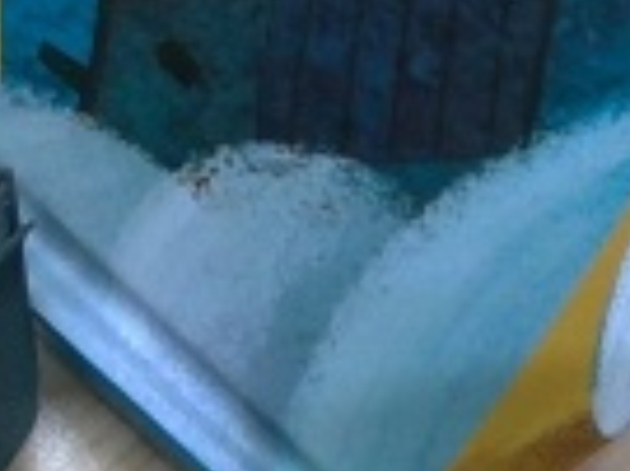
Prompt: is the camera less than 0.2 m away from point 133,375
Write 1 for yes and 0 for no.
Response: 1

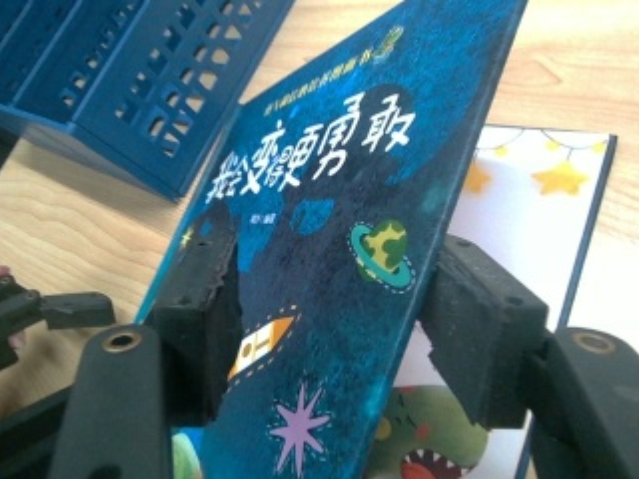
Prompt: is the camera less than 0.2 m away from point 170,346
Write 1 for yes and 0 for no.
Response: 1

